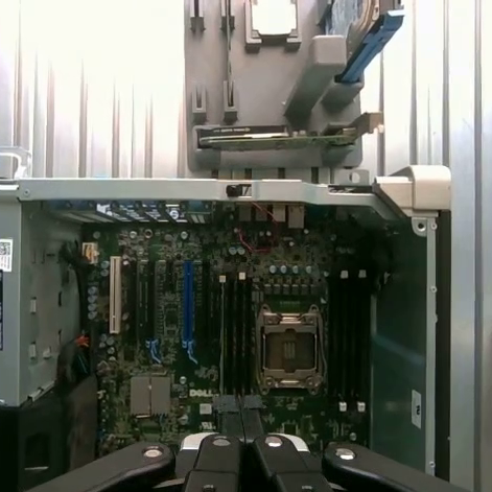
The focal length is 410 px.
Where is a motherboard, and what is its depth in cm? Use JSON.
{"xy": [214, 300], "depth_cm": 47.1}
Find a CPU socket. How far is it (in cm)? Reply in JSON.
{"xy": [288, 338], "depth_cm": 46.8}
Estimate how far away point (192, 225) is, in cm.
47.3
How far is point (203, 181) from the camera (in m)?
0.323
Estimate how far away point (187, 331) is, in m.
0.465
